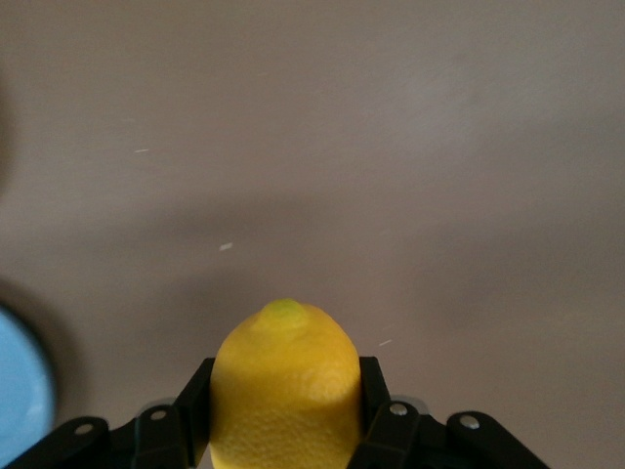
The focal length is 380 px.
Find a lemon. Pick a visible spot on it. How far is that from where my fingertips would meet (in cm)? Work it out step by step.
Where the fingertips would meet: at (290, 373), depth ≈ 16.4 cm
Lemon: at (285, 378), depth ≈ 12.3 cm
Forward = object depth − fingertip depth = 12.3 − 16.4 = -4.1 cm
Right of the fingertips ≈ 0.1 cm
Down from the fingertips ≈ -1.3 cm
Distance = √(forward² + right² + down²) = √((-4.1)² + 0.1² + (-1.3)²) = 4.3 cm
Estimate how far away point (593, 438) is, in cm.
35.1
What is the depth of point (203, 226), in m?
0.315
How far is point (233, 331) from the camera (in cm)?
14.7
